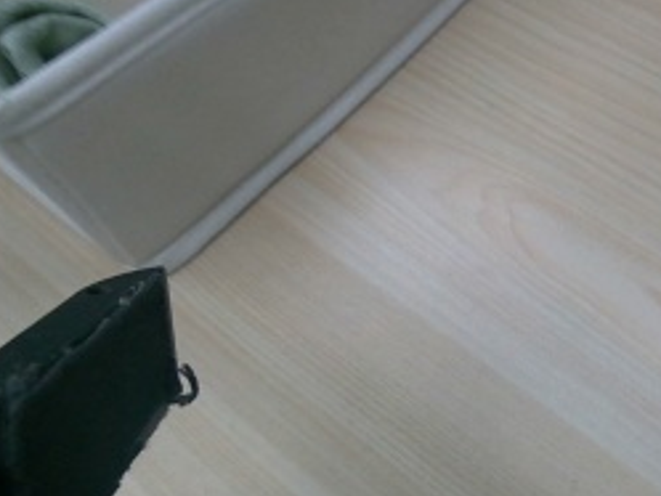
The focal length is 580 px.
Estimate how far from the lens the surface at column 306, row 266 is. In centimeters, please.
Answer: Maybe 24 centimeters.
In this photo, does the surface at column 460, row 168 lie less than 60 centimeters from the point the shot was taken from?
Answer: Yes
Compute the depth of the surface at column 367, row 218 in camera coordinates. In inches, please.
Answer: I'd estimate 10 inches.
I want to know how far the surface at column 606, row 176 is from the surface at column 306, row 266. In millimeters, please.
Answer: approx 143 millimeters
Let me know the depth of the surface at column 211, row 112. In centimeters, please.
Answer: Roughly 21 centimeters.
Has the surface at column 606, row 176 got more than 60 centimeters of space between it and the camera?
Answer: No
